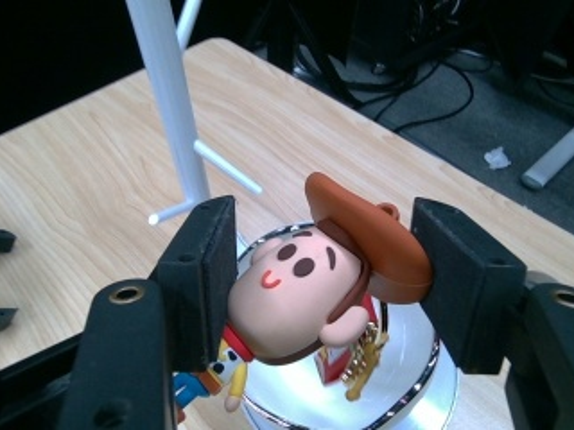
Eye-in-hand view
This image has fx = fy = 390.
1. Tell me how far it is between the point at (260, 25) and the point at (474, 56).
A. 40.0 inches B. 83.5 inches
A. 40.0 inches
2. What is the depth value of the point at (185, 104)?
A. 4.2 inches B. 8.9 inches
B. 8.9 inches
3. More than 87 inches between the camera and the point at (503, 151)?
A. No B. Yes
A. No
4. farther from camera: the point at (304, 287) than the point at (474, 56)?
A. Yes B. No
B. No
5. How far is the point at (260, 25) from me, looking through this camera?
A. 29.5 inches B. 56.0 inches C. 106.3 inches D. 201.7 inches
B. 56.0 inches
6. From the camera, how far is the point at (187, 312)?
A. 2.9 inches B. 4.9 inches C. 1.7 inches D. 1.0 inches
A. 2.9 inches
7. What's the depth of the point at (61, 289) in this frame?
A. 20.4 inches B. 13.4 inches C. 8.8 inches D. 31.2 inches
B. 13.4 inches
